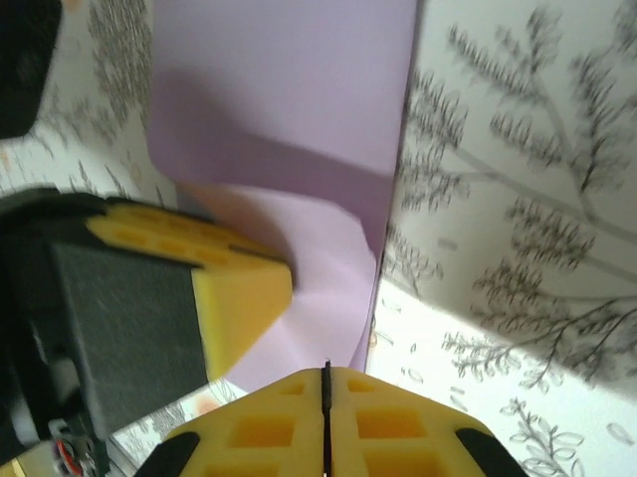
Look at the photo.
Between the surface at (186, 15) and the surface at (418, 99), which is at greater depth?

The surface at (186, 15) sits farther back.

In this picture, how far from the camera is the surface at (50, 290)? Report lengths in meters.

It's about 0.099 meters away.

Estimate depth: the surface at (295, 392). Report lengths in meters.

0.078 meters, roughly.

